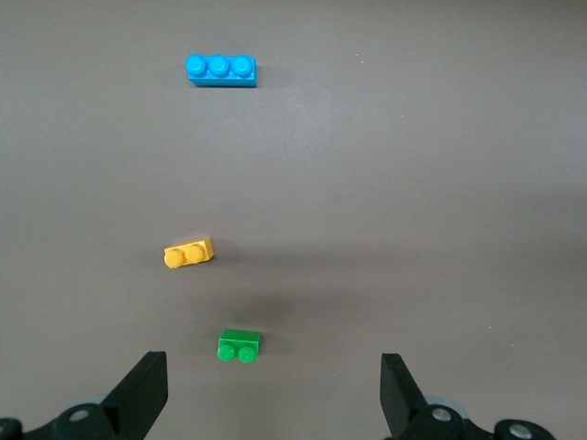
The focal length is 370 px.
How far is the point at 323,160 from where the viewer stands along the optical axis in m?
0.568

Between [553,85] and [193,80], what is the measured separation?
54.7 cm

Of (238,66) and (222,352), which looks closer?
(238,66)

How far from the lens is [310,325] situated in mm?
605

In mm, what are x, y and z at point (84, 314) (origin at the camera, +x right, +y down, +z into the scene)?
(-344, 157, 599)

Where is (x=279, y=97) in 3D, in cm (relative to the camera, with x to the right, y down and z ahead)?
(-2.1, -18.7, 55.5)

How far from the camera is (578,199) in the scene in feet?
1.898

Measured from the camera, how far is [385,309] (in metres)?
0.602

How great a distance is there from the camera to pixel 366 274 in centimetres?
59.3

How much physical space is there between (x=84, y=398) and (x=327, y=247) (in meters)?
0.489

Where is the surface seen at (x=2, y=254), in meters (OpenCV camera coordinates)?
(-0.466, 0.056, 0.584)

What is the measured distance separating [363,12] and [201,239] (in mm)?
424

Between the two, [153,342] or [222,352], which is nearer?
[222,352]

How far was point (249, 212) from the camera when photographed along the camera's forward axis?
0.578m

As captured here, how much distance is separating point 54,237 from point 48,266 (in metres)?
0.050

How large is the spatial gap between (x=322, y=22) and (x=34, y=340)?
2.255ft

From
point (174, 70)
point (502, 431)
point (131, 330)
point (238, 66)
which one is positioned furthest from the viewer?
point (131, 330)

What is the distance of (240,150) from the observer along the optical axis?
566 millimetres

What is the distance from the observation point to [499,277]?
23.44 inches

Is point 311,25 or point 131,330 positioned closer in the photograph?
point 311,25

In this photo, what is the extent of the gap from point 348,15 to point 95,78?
1.282 feet

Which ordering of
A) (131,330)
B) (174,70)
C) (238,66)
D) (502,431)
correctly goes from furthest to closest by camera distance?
(131,330) > (174,70) > (238,66) > (502,431)

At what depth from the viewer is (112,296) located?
595 millimetres
